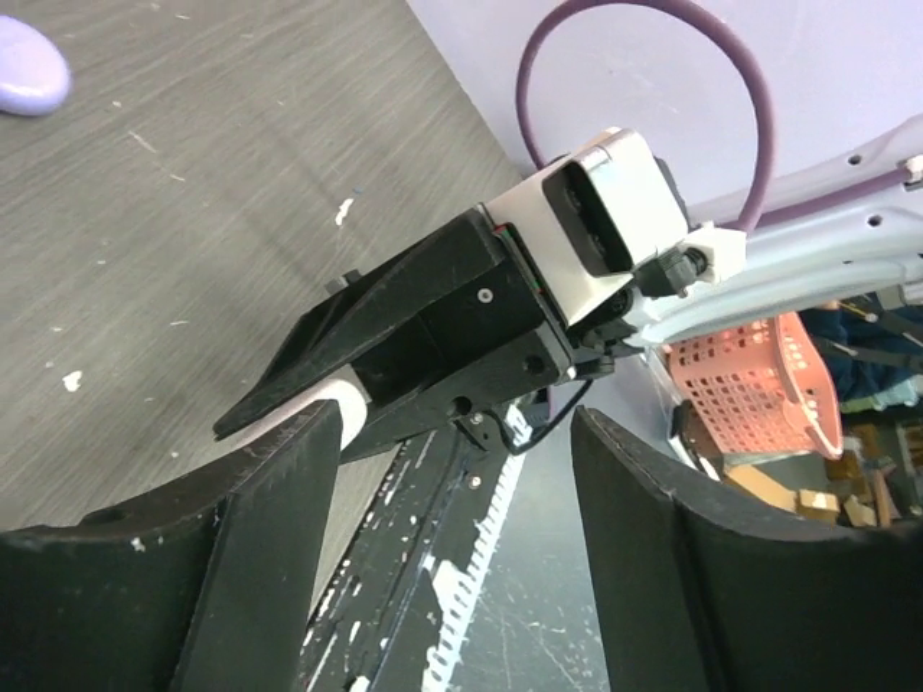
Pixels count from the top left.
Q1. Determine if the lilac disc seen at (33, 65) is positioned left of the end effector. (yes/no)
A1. Yes

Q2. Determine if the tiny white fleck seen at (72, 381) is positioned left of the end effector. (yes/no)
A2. Yes

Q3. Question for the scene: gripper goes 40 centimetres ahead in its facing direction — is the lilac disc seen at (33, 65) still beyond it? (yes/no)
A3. No

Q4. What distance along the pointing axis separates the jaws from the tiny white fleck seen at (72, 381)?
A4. 83 millimetres

